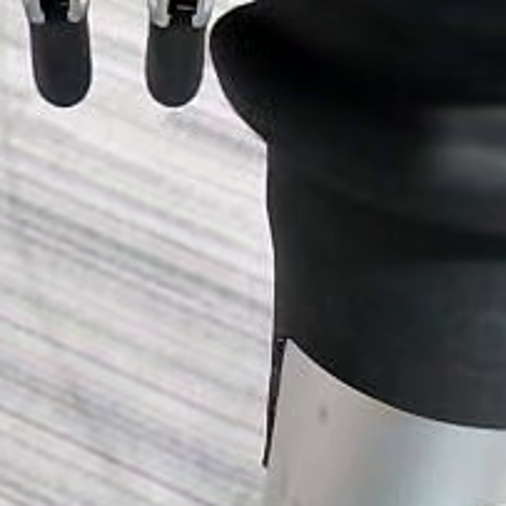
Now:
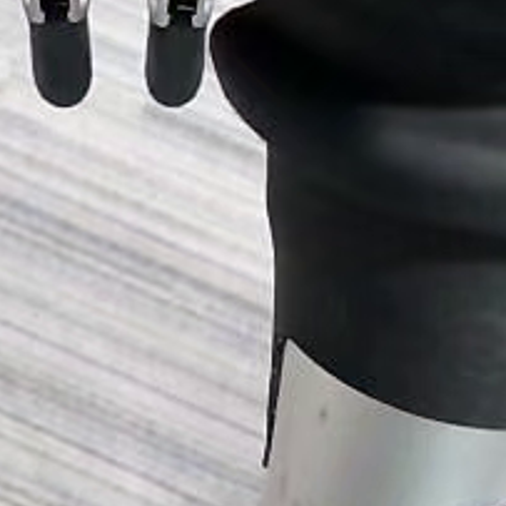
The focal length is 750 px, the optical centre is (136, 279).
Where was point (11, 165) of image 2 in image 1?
[35, 173]
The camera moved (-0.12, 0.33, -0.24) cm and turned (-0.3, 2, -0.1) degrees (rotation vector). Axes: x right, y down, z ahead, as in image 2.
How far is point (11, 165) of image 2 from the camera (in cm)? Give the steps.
Same point in image 1: (35, 173)
Lens distortion: small
Corrected for the turn = (35, 173) rotated by (0.3, -2, 0.1) degrees = (8, 168)
Parallax in x = 8 − 11 = -3 px, too small to triangulate
Depth ≈ 65.1 cm
